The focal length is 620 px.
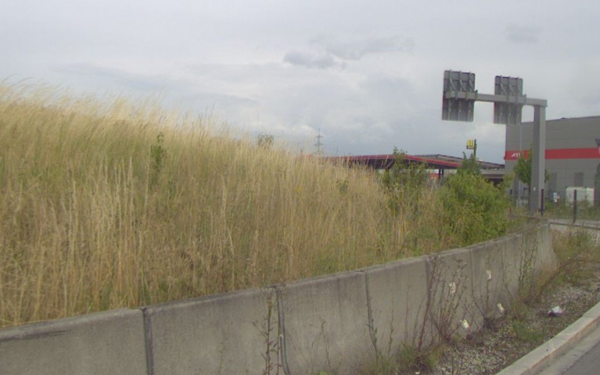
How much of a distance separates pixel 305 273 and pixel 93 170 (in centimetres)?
308

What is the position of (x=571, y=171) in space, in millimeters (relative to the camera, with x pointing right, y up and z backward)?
(28037, 1551, -65251)

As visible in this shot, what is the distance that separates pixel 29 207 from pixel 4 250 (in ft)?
4.29

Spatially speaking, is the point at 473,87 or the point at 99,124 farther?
the point at 473,87

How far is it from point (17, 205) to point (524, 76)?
40299 millimetres

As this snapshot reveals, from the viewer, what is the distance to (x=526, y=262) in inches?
297

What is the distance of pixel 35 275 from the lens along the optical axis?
13.7 ft

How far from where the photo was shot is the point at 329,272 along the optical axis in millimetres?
6754

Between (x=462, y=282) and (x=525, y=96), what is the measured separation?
37.0 metres

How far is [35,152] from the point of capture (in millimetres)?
7461

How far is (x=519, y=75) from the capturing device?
135ft

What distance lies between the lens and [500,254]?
23.0 feet

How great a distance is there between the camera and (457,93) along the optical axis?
125ft

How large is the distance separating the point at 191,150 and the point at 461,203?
405cm

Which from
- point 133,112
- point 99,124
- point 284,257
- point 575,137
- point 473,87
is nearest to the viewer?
point 284,257

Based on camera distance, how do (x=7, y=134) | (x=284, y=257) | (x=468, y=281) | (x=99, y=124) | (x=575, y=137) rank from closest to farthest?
(x=284, y=257) → (x=468, y=281) → (x=7, y=134) → (x=99, y=124) → (x=575, y=137)

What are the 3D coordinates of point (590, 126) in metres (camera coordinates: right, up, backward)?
(29.09, 5.87, -63.14)

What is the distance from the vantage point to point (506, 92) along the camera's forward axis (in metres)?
39.7

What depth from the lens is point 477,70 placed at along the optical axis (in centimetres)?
3966

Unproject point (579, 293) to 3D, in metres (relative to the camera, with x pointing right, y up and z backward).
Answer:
(3.54, -1.30, -7.99)

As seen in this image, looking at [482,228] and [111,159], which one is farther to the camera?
[482,228]

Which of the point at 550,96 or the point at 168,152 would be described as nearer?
the point at 168,152

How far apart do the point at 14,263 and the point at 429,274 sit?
3403mm
